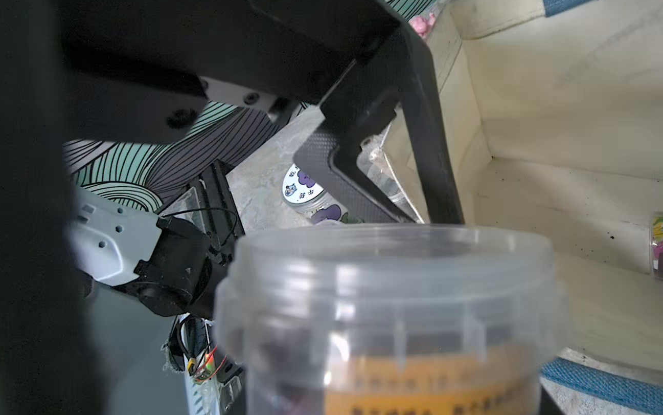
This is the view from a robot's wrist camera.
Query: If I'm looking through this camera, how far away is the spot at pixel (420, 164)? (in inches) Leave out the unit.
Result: 5
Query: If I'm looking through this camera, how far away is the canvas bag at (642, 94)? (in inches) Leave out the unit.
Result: 9
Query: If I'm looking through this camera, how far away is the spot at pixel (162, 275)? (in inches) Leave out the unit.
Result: 17
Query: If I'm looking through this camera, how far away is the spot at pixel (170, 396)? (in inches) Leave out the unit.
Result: 21
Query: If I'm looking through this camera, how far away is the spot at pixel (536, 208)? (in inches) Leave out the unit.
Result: 14
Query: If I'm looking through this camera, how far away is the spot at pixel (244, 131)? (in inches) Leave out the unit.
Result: 30
